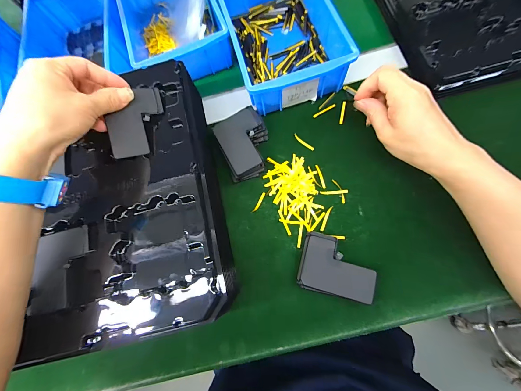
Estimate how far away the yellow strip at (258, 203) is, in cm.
30.9
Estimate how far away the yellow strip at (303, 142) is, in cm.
32.1
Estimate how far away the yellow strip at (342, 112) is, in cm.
32.7
